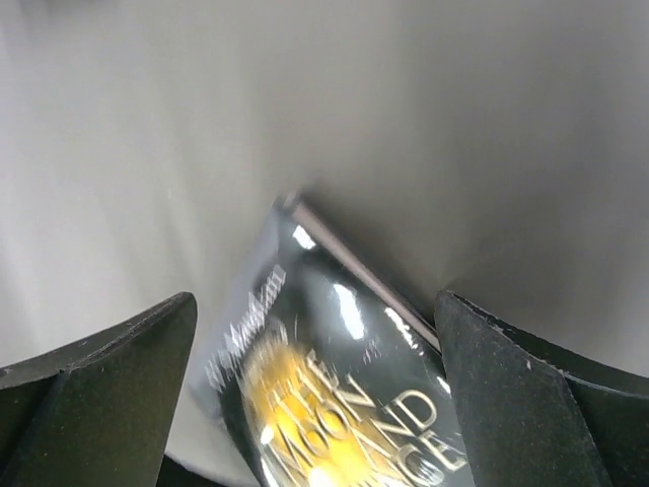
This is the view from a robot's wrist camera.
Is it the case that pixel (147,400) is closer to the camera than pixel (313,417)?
Yep
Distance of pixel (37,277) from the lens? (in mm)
392
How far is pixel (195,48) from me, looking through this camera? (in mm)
188
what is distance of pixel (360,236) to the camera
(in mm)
163
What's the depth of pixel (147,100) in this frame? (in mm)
219
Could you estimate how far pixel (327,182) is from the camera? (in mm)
165
